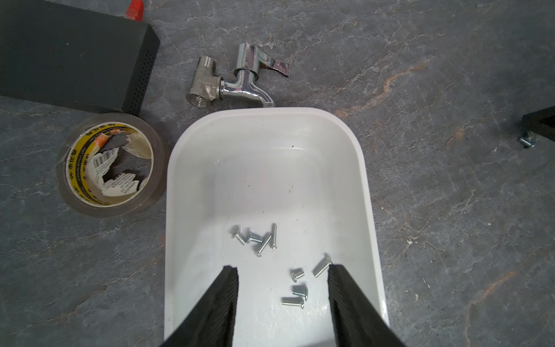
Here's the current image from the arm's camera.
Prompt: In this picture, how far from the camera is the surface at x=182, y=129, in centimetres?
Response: 22.4 cm.

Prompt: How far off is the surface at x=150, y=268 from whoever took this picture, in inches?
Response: 7.7 in.

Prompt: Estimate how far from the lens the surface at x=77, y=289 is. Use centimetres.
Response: 18.8 cm.

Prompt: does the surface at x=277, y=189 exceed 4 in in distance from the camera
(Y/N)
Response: Y.

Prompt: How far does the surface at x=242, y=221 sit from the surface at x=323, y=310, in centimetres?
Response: 12.1 cm.

